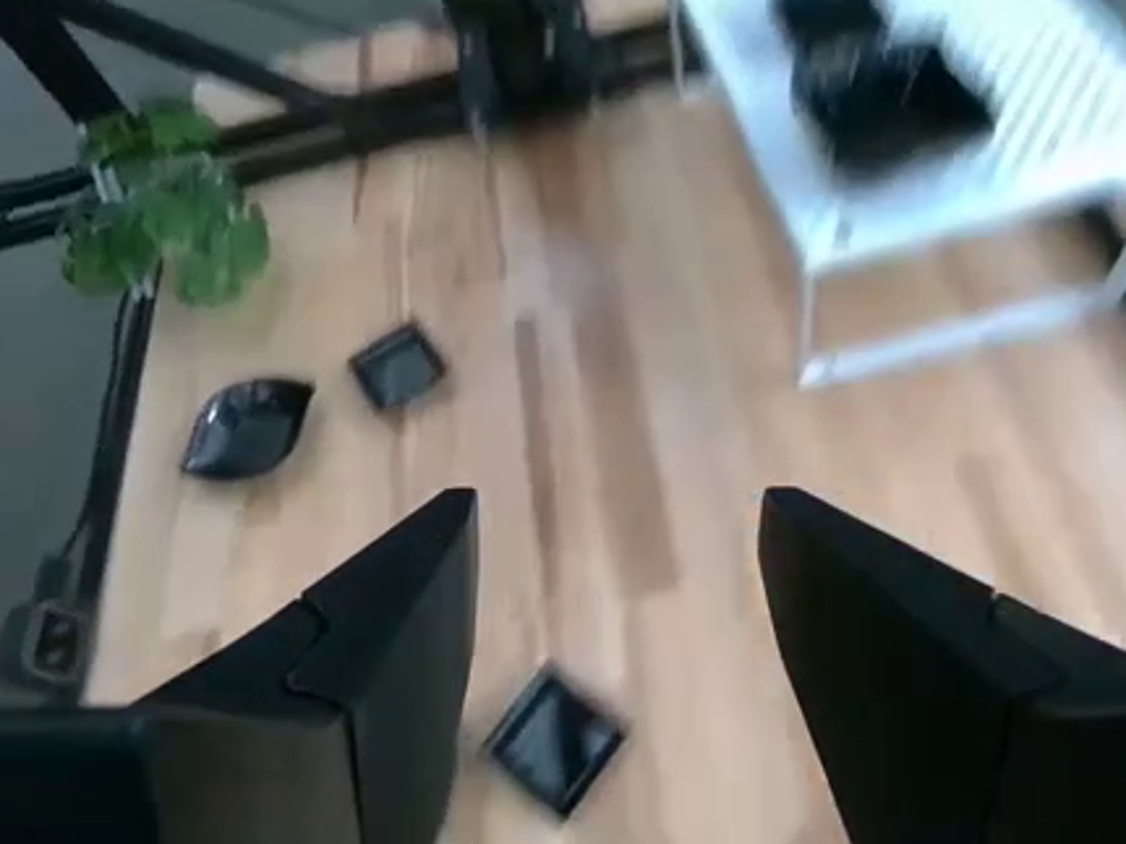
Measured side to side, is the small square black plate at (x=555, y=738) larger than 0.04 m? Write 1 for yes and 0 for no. 1
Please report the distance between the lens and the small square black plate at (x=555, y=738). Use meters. 0.472 m.
